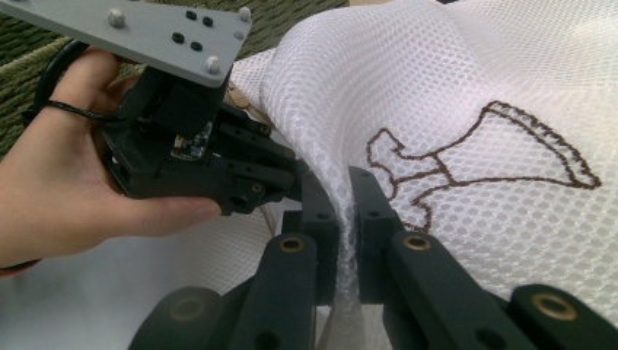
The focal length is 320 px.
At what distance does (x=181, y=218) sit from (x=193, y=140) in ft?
0.127

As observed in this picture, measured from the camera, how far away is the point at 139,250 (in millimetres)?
262

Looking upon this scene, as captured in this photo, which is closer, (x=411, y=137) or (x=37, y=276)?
(x=411, y=137)

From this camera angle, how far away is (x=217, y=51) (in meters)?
0.126

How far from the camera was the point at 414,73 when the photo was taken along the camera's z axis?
20.4cm

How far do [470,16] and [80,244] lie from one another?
30.1 centimetres

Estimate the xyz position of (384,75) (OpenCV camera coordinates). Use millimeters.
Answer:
(46, -61, 193)

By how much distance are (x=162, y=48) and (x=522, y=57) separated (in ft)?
0.774

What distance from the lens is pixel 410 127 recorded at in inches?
7.74

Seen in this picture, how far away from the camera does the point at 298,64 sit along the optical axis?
0.141 m

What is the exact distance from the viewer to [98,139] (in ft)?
0.521

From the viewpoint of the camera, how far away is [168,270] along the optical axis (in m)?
0.248

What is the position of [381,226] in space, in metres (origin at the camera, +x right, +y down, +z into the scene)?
(0.018, 0.013, 0.080)

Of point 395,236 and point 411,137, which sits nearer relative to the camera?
point 395,236

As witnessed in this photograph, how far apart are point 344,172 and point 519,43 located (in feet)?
0.702

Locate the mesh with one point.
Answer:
[407, 80]

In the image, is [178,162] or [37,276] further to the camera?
[37,276]

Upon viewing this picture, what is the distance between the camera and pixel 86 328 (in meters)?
0.236
